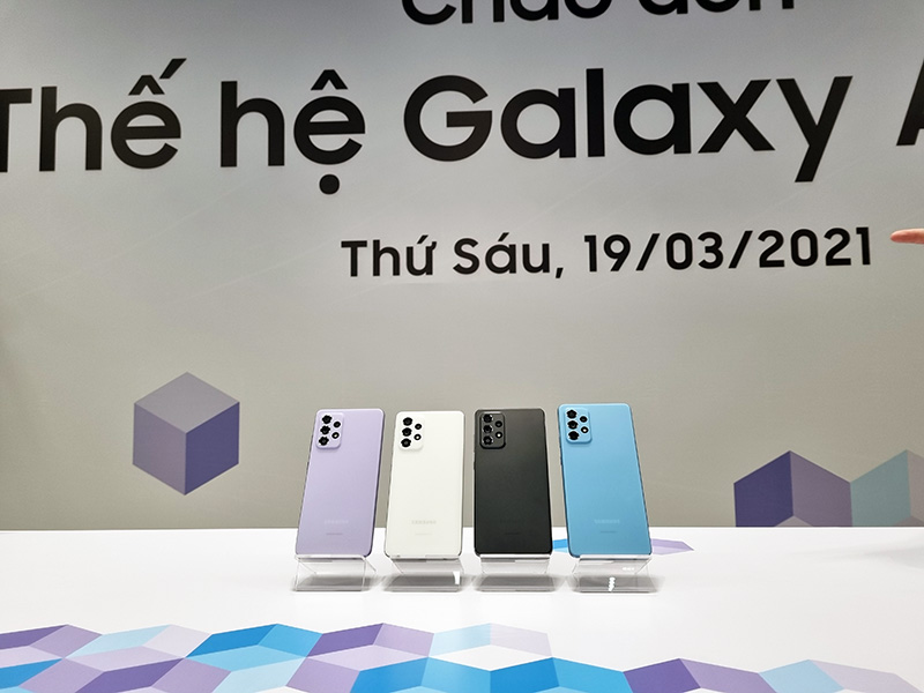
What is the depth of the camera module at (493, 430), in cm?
74.0
